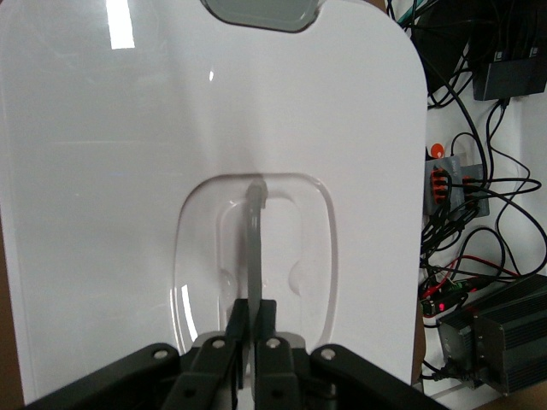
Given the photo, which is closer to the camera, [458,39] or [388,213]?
[388,213]

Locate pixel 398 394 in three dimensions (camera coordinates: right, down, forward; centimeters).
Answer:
(3.4, 5.1, 9.1)

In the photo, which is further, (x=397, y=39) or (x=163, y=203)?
(x=397, y=39)

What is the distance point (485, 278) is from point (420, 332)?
171 millimetres

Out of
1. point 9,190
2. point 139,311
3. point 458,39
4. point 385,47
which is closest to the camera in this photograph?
point 9,190

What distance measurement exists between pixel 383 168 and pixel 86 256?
0.18 meters

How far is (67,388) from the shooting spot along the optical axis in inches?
3.73

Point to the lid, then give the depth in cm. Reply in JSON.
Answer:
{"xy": [129, 171], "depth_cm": 17.5}

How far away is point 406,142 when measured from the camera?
21.8cm

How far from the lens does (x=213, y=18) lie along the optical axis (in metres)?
0.18

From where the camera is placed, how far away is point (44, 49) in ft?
0.51

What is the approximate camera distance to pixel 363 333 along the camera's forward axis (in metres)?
0.23

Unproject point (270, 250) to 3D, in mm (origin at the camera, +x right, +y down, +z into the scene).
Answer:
(-3, 26, 205)

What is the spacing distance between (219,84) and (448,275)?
1.867 feet

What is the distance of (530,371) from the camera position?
522mm

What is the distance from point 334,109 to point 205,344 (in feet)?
0.50

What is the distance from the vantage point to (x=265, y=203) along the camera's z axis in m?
0.20

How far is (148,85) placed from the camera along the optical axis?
0.565 ft
